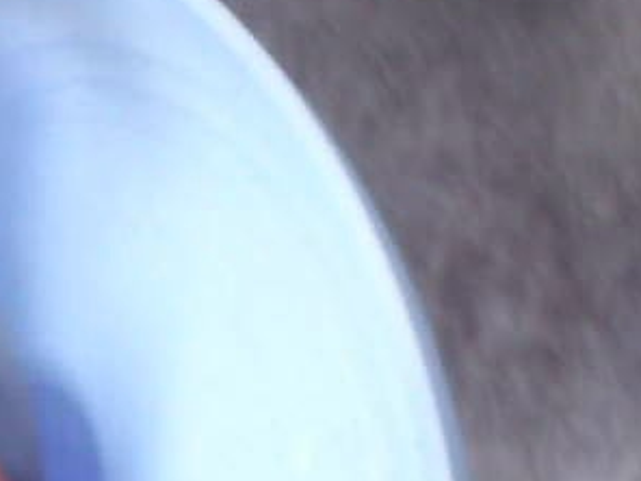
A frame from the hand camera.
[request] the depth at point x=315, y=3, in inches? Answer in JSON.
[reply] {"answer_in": 10.4}
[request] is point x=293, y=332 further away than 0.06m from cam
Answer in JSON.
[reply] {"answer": true}
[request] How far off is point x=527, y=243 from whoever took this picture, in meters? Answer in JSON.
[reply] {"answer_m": 0.213}
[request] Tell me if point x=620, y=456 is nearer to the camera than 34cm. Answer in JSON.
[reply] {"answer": true}
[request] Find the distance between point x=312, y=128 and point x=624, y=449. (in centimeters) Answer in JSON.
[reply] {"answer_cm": 11.7}
